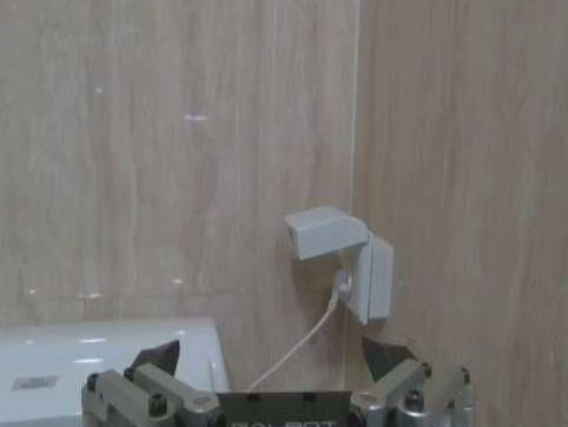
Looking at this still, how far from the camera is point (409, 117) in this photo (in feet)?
1.89

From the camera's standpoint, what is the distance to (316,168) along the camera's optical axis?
709mm

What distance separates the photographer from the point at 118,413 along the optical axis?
15.0cm

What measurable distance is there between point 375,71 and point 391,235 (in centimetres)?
21.7

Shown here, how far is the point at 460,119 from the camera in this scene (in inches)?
18.84

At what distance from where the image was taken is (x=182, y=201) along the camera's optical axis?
0.64m

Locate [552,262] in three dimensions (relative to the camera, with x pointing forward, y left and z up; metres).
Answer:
(0.363, -0.246, -0.034)

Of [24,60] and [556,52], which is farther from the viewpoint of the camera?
[24,60]

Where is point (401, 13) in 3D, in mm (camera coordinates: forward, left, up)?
(602, -178, 229)

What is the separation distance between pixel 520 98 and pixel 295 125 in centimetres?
36.9

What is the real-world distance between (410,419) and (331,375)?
0.62 meters

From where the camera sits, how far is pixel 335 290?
0.63m

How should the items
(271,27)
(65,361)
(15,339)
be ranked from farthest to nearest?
1. (271,27)
2. (15,339)
3. (65,361)

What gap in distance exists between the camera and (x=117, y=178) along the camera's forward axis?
0.61 metres

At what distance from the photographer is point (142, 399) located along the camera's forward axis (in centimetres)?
13.8

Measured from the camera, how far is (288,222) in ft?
1.98

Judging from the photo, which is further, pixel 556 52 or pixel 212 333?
pixel 212 333

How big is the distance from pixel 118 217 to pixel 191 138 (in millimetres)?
158

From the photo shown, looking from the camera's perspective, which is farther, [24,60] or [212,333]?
[24,60]

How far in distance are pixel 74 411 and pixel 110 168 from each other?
335 mm

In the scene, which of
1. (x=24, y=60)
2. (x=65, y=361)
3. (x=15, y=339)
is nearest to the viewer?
(x=65, y=361)

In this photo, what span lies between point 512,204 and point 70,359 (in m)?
0.50

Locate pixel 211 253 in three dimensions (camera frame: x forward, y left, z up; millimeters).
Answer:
(661, 130, -52)
